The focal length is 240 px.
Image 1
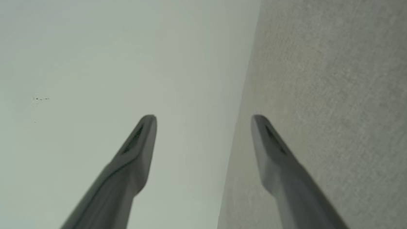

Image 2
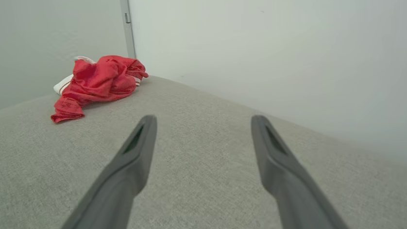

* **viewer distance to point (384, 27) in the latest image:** 39.4 centimetres.
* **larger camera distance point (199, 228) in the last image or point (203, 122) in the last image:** Point (203, 122) in the last image.
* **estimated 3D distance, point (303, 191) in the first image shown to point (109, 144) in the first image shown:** 74.3 centimetres.
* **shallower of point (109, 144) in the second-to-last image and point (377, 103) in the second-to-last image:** Point (377, 103) in the second-to-last image.
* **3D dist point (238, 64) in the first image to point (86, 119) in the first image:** 45.9 centimetres.
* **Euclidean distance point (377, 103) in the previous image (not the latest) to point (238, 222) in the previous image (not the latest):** 32.0 centimetres.
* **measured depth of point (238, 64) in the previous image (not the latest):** 62.0 centimetres.
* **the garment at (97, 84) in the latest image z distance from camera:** 40.8 centimetres.
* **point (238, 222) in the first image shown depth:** 39.4 centimetres.
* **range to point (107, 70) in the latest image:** 41.8 centimetres.
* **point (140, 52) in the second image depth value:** 90.3 centimetres.
